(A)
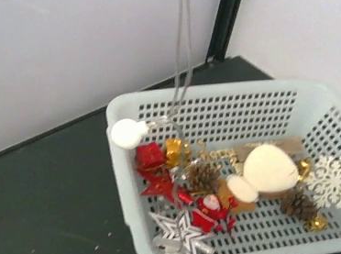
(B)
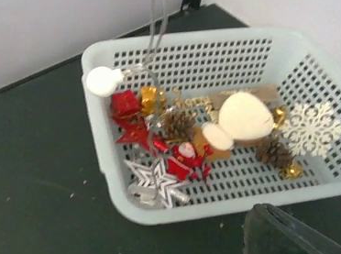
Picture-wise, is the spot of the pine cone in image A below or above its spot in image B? below
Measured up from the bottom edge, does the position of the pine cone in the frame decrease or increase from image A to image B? increase
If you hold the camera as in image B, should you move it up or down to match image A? up
